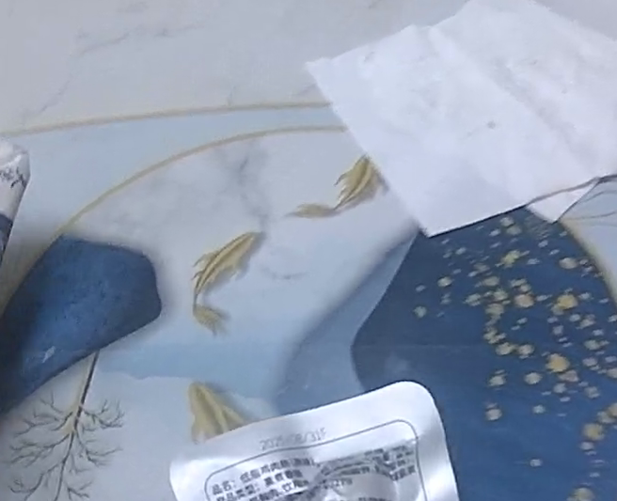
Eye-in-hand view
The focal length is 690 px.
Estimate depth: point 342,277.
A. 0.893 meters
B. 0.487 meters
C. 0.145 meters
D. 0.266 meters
D
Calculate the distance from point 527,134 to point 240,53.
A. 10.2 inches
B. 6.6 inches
B
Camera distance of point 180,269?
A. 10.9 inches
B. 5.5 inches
A
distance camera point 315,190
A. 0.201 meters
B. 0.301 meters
B
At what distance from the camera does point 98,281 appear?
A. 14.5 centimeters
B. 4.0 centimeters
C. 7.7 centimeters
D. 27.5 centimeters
D
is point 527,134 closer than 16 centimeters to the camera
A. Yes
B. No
B
